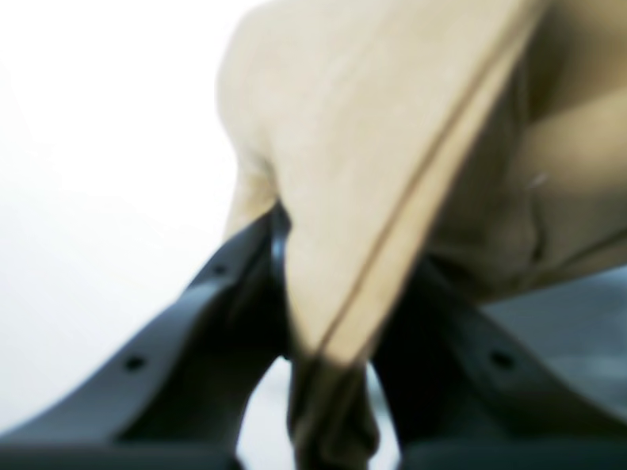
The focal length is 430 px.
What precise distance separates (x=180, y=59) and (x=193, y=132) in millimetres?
22

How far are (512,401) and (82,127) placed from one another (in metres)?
0.154

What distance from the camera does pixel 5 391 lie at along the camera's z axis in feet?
0.815

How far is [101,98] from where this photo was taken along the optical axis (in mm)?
143

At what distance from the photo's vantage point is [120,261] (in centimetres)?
17.8

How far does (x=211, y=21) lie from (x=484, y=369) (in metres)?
0.113

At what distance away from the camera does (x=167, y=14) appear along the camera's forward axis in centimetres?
12.4

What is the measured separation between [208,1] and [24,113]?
3.36 inches

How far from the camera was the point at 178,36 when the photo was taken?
126 millimetres

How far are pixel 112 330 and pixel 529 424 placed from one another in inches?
7.45

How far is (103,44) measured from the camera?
0.134m

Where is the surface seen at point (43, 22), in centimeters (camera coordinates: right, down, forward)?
(-8.5, -6.7, 13.6)

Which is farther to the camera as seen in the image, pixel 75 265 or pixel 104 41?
pixel 75 265

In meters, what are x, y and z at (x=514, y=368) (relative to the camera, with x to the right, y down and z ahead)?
(0.029, 0.019, 0.062)

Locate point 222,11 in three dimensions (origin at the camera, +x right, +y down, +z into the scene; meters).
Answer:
(-0.025, -0.063, 0.119)

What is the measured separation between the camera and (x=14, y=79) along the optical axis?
149 mm

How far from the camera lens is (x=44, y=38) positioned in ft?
0.453

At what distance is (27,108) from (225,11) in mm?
86

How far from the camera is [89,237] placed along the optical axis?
176 millimetres
